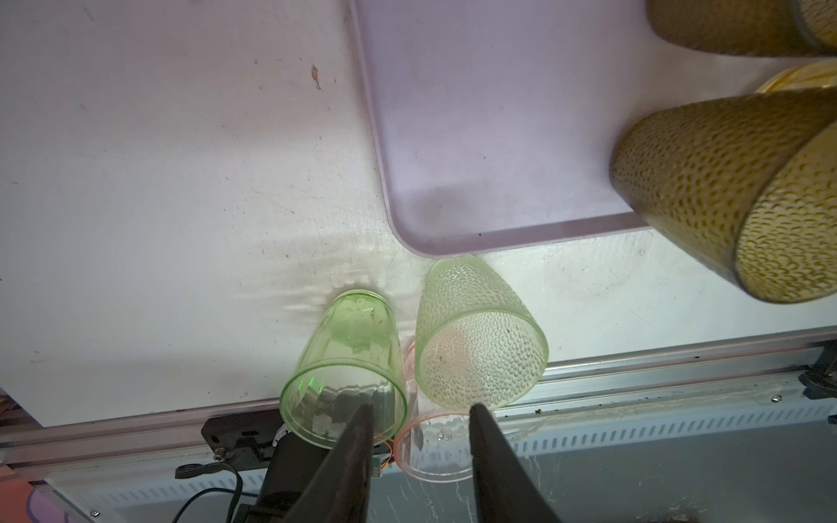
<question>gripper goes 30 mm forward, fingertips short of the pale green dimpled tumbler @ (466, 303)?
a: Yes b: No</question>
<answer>a</answer>
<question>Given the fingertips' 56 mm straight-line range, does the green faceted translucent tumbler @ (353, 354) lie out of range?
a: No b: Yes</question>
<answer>b</answer>
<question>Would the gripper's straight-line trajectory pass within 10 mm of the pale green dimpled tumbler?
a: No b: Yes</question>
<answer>a</answer>
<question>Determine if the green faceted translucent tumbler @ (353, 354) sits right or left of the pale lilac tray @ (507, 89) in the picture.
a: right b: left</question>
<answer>b</answer>
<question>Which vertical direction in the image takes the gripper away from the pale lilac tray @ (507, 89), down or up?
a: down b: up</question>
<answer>a</answer>
